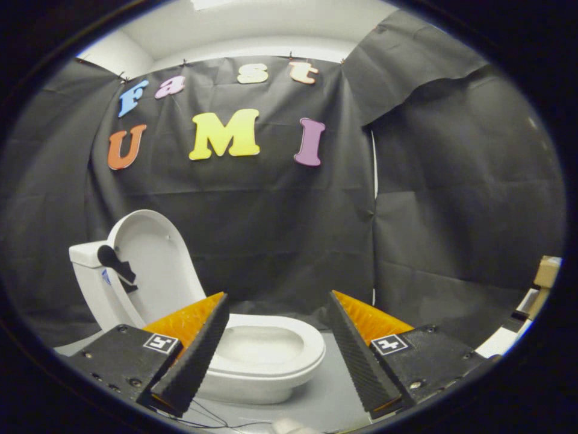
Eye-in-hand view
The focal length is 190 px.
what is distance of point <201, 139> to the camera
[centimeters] about 95 cm
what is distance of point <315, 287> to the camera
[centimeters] about 115 cm
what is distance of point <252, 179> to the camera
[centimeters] about 102 cm
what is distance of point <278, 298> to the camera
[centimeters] about 114 cm
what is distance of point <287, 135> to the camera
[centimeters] about 100 cm
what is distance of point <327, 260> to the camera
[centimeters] about 113 cm
